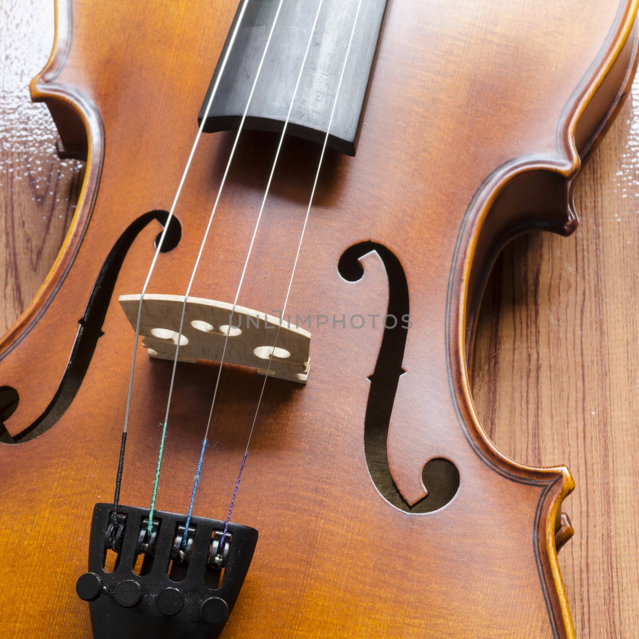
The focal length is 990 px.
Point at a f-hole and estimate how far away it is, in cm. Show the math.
Location: (387, 386)
Edges: (368, 243), (416, 511)
Size in the image = √((416 - 368)² + (511 - 243)²) = 272 px
Real size ≈ 7.0 cm
Depth = focal length × real size / size in the image = 990 × 7.0 / 272 = 25.5 cm
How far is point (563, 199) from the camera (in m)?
0.29
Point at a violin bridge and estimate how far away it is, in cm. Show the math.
Location: (215, 332)
Edges: (122, 308), (308, 355)
Size in the image = √((308 - 122)² + (355 - 308)²) = 192 px
Real size ≈ 4.5 cm
Depth = focal length × real size / size in the image = 990 × 4.5 / 192 = 23.2 cm
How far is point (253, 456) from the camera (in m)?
0.23
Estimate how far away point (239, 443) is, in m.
0.23
